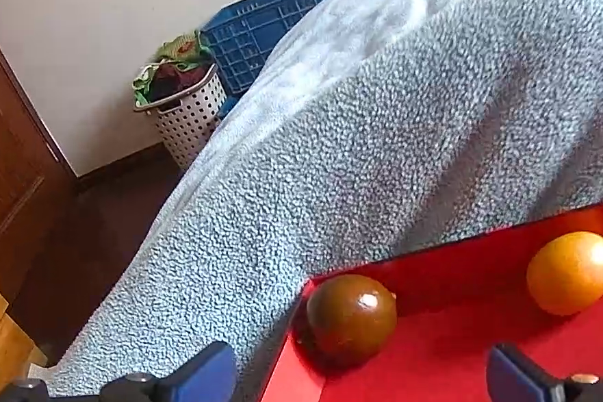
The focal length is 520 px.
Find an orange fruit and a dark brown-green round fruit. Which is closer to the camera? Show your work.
Orange fruit: at (571, 272), depth ≈ 19.2 cm
Dark brown-green round fruit: at (352, 316), depth ≈ 22.3 cm
Comparison: 19.2 < 22.3
Closer to the camera: orange fruit
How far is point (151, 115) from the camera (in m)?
1.66
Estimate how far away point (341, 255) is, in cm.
24.8
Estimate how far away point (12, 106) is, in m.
1.95
